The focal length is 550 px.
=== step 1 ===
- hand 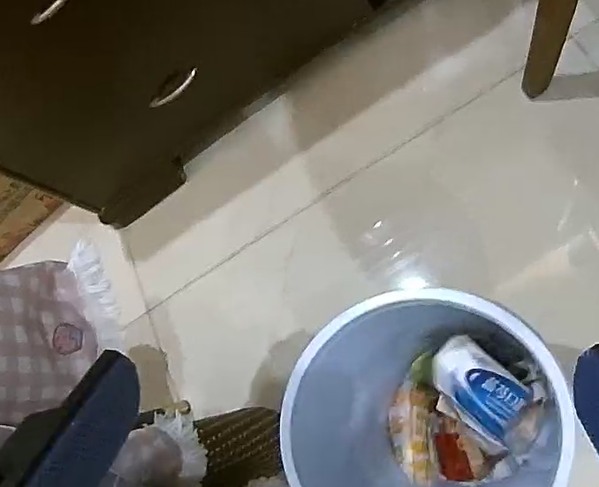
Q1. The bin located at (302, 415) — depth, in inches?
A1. about 18.6in

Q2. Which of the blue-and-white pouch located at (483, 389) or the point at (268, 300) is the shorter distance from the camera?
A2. the blue-and-white pouch located at (483, 389)

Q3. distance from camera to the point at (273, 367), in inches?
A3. about 30.4in

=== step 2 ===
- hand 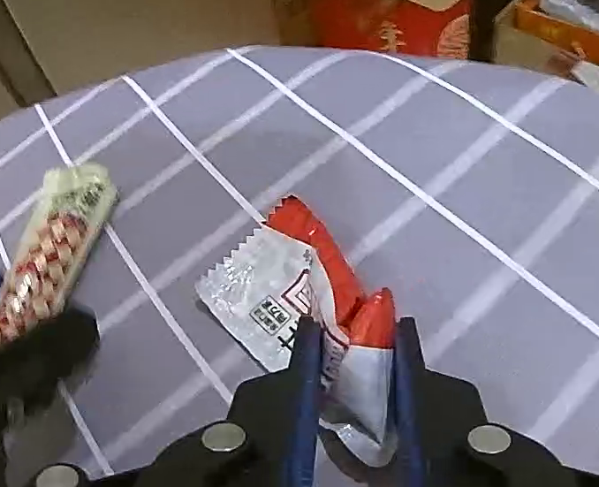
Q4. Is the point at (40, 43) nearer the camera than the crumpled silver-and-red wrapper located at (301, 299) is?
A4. no

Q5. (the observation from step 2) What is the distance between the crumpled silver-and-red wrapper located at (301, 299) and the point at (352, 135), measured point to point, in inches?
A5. about 2.4in

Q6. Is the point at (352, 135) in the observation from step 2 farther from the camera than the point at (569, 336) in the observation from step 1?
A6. no

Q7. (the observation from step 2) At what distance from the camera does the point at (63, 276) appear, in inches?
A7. about 6.1in

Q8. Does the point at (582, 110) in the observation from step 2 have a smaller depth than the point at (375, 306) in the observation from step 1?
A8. yes

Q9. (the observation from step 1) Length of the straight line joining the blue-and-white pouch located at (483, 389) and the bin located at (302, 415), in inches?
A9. about 7.9in

